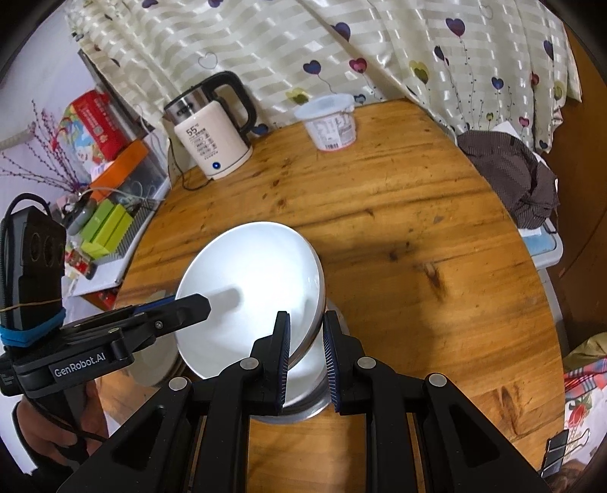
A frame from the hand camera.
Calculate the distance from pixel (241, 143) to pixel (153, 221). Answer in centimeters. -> Around 34.3 centimetres, point to point.
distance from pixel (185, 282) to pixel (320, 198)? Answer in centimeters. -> It comes to 24.1 centimetres.
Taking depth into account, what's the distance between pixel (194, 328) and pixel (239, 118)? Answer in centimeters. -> Straight line: 54.4 centimetres.
